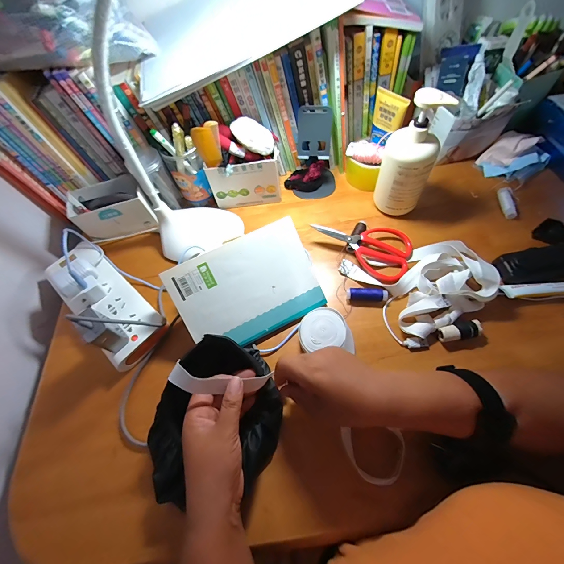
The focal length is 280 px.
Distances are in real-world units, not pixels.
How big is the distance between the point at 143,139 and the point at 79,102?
8.9 cm

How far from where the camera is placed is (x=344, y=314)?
428 millimetres

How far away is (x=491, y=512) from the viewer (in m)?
0.225

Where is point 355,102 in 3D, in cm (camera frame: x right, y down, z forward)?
(12.7, -30.8, 48.6)

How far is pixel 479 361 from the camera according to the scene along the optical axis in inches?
14.62

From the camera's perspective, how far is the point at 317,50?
395 millimetres

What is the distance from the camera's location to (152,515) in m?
0.328

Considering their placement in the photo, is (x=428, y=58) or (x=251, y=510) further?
(x=428, y=58)

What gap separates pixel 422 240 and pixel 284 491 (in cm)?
42.8

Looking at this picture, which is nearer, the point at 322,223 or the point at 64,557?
the point at 64,557

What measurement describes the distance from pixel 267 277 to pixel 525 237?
423 millimetres

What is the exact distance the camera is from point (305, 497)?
321mm

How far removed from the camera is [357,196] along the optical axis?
534 millimetres

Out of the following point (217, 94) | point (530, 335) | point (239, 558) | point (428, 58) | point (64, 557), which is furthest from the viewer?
point (428, 58)

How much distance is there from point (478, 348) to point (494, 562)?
24.5 centimetres

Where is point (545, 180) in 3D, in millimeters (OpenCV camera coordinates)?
(456, -177, 491)

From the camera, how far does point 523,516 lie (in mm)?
211

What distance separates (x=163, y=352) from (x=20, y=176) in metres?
0.371

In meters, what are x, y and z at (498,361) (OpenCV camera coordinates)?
(0.286, 0.105, 0.373)

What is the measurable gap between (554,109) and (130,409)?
31.83 inches

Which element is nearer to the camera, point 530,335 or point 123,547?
point 123,547

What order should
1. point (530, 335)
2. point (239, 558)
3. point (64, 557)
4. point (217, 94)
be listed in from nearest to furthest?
point (239, 558), point (64, 557), point (530, 335), point (217, 94)

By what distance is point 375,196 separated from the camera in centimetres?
50.2
